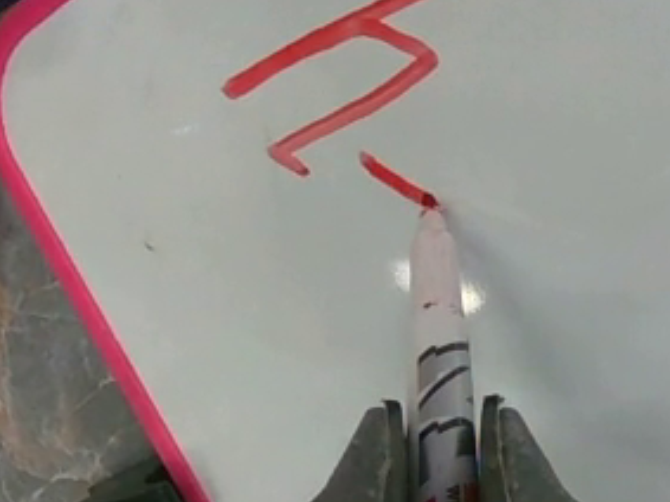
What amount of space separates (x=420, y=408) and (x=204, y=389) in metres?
0.087

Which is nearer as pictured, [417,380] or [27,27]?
[417,380]

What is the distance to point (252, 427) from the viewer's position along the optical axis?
0.221 m

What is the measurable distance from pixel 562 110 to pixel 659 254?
0.098ft

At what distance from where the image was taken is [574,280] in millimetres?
179

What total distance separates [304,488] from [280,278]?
0.153 feet

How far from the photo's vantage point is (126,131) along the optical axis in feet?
0.709

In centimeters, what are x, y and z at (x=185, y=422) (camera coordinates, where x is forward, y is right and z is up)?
(22.8, -3.2, -3.8)

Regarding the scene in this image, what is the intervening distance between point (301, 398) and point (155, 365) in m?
0.036

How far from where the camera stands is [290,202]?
0.665 ft

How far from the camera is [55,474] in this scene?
0.255 meters

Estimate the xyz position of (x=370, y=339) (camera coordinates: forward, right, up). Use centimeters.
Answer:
(20.2, 0.8, -1.8)

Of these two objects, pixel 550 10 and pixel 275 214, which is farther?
pixel 275 214

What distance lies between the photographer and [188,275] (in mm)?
218

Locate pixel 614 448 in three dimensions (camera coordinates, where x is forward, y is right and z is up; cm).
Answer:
(18.3, 5.2, -3.7)

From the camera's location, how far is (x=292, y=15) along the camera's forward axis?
0.192 meters

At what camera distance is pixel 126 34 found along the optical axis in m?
0.210

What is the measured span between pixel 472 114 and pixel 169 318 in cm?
8.2

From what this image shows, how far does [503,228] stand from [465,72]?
0.093 feet

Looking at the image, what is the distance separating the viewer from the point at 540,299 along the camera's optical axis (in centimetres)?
18.3
